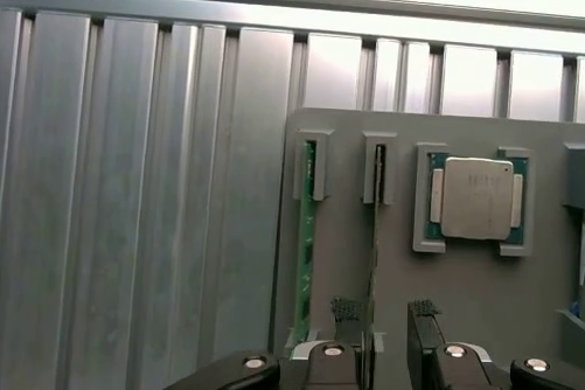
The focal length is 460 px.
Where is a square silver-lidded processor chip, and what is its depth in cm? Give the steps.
Pixel: (478, 185)
Edges: (475, 239), (479, 158)
Apparent span = sqrt((479 - 475)**2 + (239 - 158)**2) = 81 px
Real span ~ 4.3 cm
Distance = focal length * real span / apparent span = 460 * 4.3 / 81 = 24.4 cm
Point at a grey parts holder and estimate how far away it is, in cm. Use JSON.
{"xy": [499, 301], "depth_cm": 25.8}
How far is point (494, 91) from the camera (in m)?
0.270
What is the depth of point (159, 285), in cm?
26.1
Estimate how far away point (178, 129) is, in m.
0.265
